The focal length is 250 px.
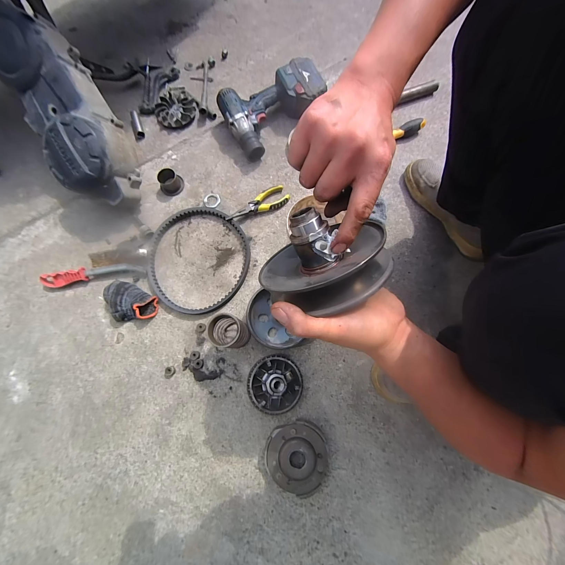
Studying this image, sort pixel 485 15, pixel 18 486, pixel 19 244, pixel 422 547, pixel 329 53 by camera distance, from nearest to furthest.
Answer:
1. pixel 485 15
2. pixel 422 547
3. pixel 18 486
4. pixel 19 244
5. pixel 329 53

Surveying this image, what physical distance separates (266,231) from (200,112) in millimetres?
366

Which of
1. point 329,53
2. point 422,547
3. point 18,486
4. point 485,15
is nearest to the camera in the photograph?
point 485,15

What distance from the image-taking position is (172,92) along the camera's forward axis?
0.663m

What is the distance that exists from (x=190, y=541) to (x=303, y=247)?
1.747 feet

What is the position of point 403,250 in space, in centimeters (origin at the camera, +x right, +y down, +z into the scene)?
(26.9, -7.1, 54.8)

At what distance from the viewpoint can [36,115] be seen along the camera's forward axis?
0.492 meters

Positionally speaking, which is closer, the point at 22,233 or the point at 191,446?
the point at 191,446

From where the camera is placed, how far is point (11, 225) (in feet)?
1.905

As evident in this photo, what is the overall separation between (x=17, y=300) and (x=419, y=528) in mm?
902

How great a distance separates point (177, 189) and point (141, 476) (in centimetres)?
60.6

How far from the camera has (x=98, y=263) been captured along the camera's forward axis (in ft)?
1.743

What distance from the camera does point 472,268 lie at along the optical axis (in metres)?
0.523

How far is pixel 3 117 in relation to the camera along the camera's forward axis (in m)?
0.661

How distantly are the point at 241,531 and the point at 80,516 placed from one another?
0.286 metres

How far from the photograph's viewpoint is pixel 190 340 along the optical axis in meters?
0.516

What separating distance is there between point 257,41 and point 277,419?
3.310 ft

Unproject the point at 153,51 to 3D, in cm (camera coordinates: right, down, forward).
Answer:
(-37.4, -66.8, 70.9)

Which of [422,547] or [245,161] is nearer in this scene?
[422,547]

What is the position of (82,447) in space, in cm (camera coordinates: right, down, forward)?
(-37.7, 31.2, 46.3)

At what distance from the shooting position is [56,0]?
79.9 centimetres

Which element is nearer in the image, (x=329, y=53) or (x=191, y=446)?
(x=191, y=446)

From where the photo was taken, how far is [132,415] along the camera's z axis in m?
0.477
